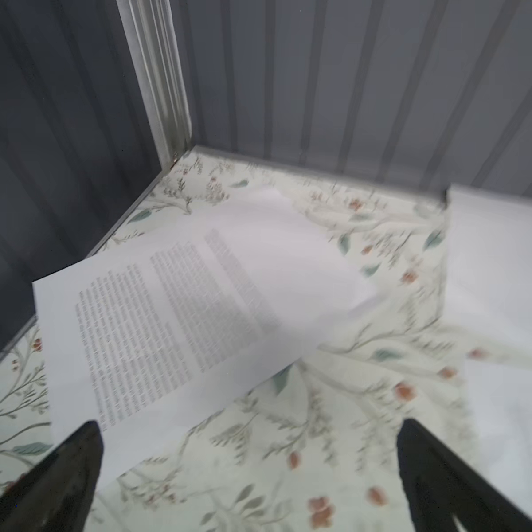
Prompt: Please, the length of the sheet located at (187, 313)? A rough figure will do.
Response: 290 millimetres

Prompt: Please tell me the depth of the sheet located at (187, 313) as seen from the camera. A rough figure will do.
Response: 281 millimetres

